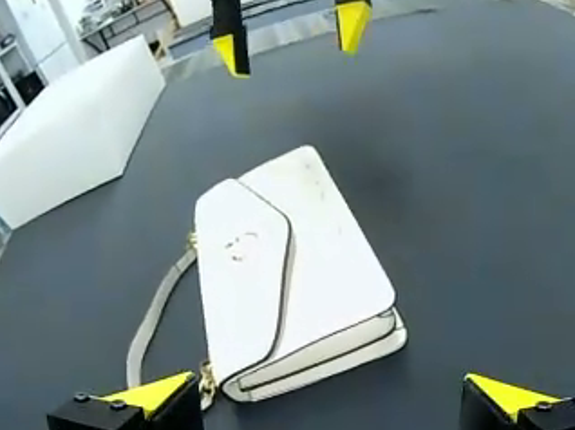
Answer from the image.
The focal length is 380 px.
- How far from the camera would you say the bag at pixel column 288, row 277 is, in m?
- 0.269 m
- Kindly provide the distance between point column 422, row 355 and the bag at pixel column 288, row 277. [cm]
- 11.3 cm
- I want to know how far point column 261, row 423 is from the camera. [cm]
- 25.2 cm
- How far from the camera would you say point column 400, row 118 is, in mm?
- 474 mm
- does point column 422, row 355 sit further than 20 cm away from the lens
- yes
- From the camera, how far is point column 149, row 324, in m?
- 0.347 m
